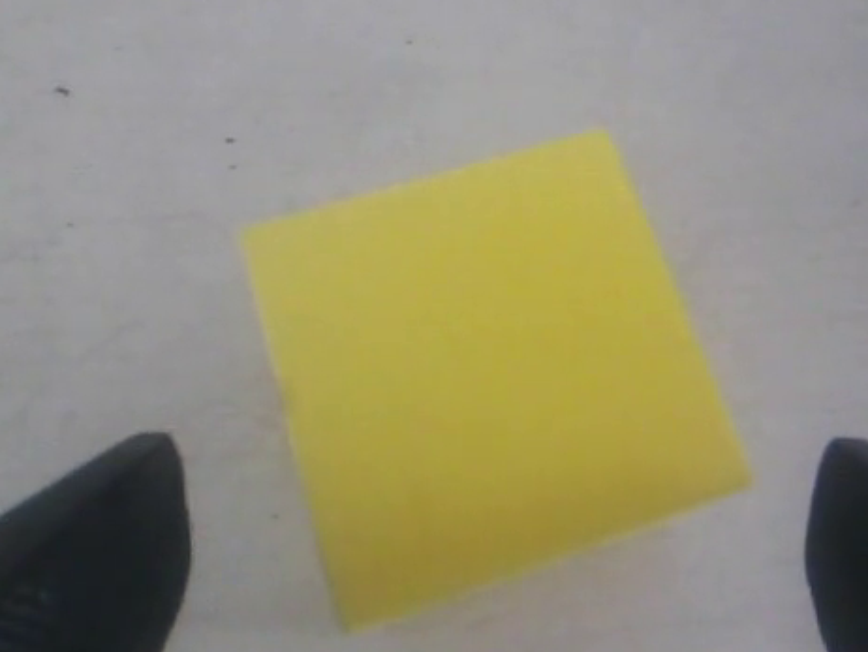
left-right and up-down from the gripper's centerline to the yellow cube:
Left: 0 mm; up: 10 mm.
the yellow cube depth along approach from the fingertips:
12 mm.
